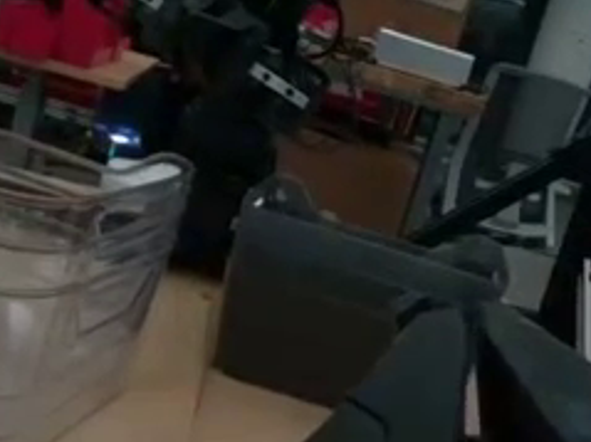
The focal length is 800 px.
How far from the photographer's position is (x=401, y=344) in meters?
0.087

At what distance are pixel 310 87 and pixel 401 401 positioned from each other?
539mm

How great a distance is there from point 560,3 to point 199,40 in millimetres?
4763

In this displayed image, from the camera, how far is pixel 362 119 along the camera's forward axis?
115.60 inches

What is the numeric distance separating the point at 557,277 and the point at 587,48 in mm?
4449

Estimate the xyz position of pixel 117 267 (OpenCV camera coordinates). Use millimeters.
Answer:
(-96, 26, 461)

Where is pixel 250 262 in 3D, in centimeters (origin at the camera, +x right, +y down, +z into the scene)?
(-2.9, 2.9, 56.8)

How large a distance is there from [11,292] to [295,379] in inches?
9.60

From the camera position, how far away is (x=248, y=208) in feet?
1.839

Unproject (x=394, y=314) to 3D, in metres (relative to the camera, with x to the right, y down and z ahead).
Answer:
(0.071, 0.066, 0.559)

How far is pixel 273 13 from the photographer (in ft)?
1.938

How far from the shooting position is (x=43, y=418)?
0.444 metres

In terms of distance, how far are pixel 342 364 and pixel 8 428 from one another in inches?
9.00

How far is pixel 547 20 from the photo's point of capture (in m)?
4.865

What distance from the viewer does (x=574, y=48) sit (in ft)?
15.951

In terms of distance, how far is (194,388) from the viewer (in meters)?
0.545

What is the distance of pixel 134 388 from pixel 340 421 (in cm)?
47.4

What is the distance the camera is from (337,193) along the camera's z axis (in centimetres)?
284.7
